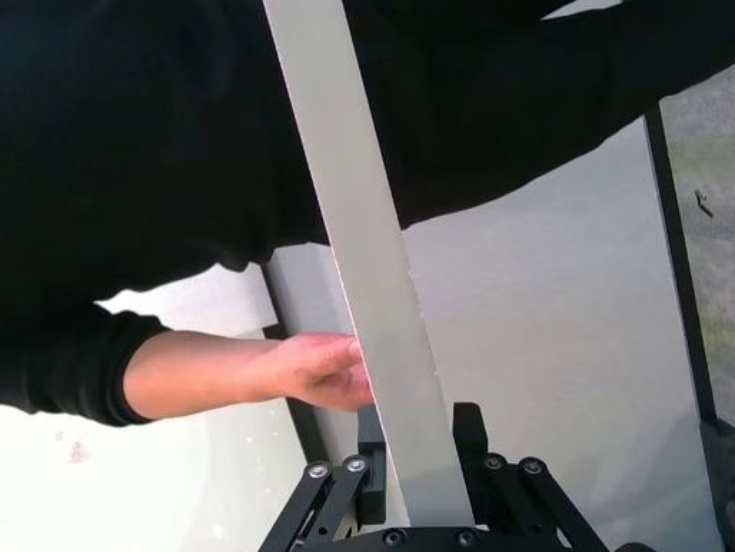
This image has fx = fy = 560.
<question>Please report the distance between the lens and the spot at (5, 476).</question>
<answer>136 cm</answer>
<question>Work out how far the spot at (431, 169) is from the camera's viewpoint.</question>
<answer>63 cm</answer>
<question>How much extra depth does the spot at (647, 321) have over the spot at (455, 96)?</question>
<answer>96 cm</answer>
